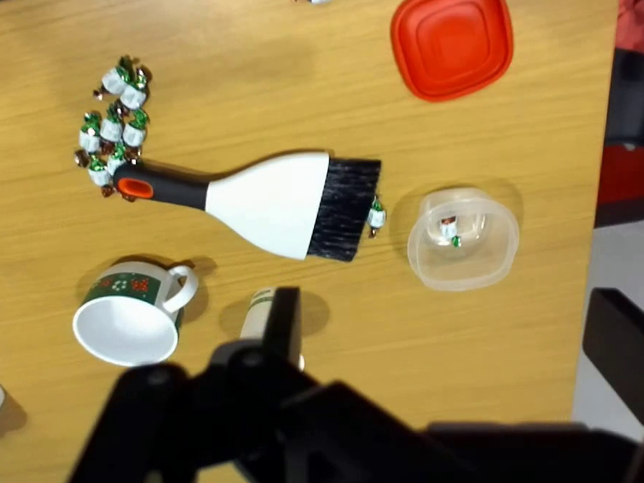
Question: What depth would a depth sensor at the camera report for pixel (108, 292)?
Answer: 24.2 inches

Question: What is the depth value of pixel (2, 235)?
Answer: 26.2 inches

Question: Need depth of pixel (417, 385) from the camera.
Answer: 33.3 inches

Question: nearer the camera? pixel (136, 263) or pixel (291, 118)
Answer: pixel (291, 118)

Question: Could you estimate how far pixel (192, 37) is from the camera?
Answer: 20.6 inches

